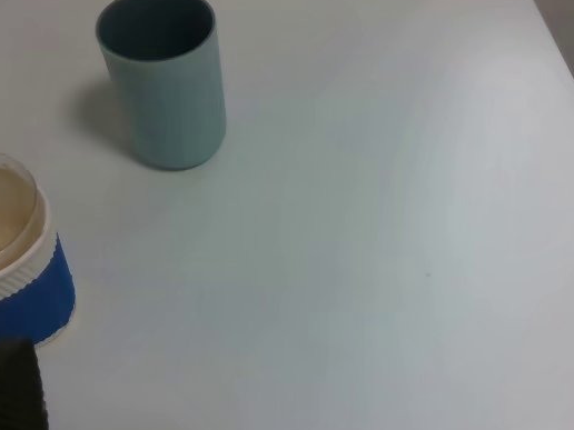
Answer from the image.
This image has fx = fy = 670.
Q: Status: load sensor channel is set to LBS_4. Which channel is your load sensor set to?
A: My load sensor is set to channel LBS_4.
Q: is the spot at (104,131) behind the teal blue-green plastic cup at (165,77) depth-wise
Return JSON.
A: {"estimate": true}
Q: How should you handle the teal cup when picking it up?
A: Grip its sides gently, keeping it upright.
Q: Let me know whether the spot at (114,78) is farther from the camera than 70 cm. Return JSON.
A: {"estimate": false}
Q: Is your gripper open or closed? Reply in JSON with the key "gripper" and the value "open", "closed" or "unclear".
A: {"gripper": "unclear"}
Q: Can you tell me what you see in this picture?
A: A teal cup and a partly visible blue and white container stand on a pale, smooth surface, with a dark shape in the bottom-left corner.
